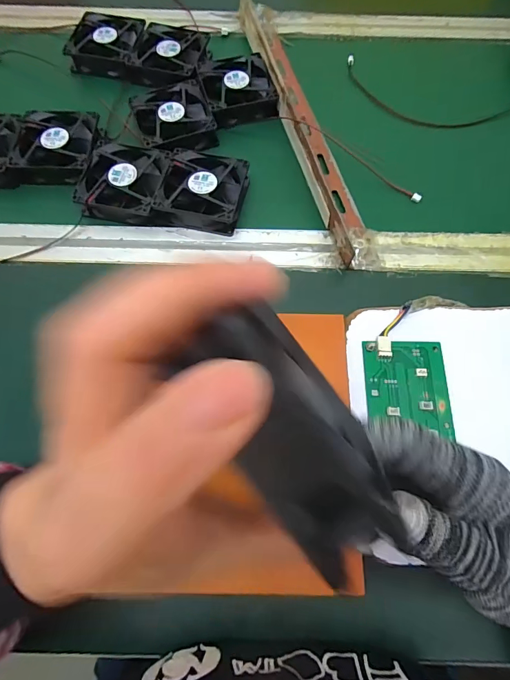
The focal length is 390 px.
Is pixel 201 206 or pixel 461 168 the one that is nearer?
pixel 201 206

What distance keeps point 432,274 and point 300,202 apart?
0.177 metres

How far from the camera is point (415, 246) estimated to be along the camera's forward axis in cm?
37.4

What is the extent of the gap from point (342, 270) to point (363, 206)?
0.702 feet

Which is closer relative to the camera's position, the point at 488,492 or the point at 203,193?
the point at 488,492

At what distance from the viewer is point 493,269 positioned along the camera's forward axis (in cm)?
36.5

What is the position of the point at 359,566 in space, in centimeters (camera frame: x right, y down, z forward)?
(7.0, 15.1, 26.8)

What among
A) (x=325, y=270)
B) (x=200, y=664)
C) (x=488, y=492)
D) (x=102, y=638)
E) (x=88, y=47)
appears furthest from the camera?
(x=88, y=47)

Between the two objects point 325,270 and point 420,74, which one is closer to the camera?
point 325,270

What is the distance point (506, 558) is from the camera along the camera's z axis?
172 millimetres

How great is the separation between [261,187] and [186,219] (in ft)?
0.395

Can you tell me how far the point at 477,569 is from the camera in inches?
6.84

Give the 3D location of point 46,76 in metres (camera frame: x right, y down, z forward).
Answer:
(-0.252, -0.320, 0.459)

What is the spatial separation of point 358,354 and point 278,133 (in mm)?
279

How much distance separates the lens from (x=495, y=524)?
178mm

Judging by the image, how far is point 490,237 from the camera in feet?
1.232

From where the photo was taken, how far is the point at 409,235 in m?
0.382

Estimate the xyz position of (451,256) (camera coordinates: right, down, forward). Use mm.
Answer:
(192, -83, 371)

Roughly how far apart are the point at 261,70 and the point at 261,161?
10.7cm

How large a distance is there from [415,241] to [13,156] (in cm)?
41.4

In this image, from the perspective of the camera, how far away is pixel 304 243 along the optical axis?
1.248 ft

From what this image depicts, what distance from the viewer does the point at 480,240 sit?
37.6cm

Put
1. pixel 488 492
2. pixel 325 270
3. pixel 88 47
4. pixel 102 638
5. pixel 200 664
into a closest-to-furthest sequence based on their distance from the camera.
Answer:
pixel 488 492 → pixel 200 664 → pixel 102 638 → pixel 325 270 → pixel 88 47
